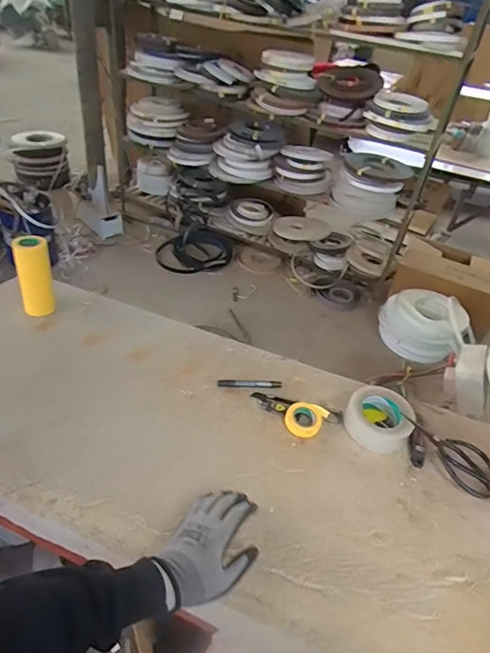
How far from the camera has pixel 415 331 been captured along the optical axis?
2410mm

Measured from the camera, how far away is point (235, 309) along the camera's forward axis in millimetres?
2610

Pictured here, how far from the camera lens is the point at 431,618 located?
60.8cm

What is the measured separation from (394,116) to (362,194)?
0.489 meters

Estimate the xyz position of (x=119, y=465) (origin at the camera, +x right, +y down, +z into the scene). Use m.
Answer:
(-0.206, 0.229, 0.742)

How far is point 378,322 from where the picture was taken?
263.8 cm

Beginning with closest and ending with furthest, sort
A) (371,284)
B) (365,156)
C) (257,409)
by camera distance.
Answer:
(257,409)
(365,156)
(371,284)

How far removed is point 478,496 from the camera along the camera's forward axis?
2.484ft

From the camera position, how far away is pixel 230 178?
9.193ft

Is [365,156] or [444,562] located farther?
[365,156]

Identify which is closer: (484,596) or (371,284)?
(484,596)

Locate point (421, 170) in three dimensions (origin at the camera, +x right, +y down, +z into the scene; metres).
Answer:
(0.956, -0.848, 2.442)

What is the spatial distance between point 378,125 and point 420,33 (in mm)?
425

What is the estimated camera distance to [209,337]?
3.347ft

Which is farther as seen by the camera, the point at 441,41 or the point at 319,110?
the point at 319,110

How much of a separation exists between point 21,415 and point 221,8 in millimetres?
2328

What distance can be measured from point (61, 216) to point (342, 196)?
1.691 metres

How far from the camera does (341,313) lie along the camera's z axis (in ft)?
9.130

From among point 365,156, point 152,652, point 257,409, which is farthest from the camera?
point 365,156

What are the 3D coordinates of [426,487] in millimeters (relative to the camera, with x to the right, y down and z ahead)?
(308, 274, 766)

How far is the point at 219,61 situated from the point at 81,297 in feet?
6.655

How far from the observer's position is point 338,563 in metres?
0.651

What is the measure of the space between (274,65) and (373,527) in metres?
2.373
